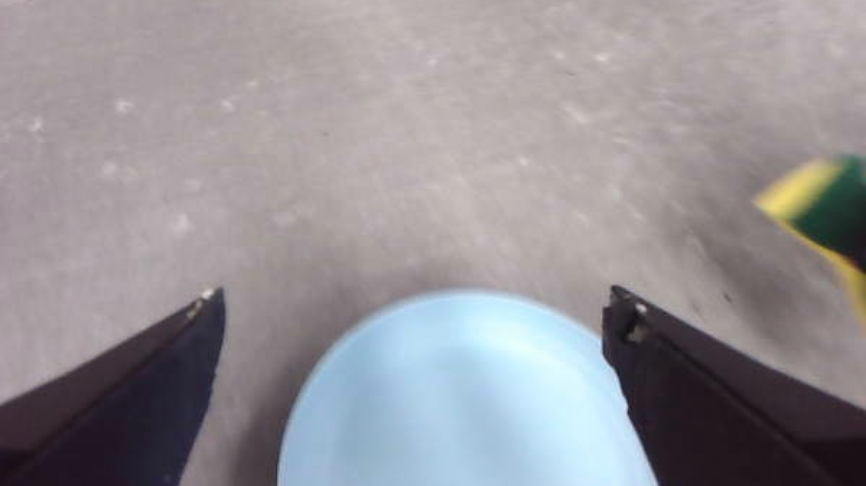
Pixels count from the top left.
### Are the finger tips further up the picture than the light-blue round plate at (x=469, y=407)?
Yes

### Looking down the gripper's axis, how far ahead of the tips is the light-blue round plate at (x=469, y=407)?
0.18 m

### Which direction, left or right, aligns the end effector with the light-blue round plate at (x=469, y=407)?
Right

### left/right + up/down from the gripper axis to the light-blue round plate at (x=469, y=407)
Right 0.03 m; down 0.18 m

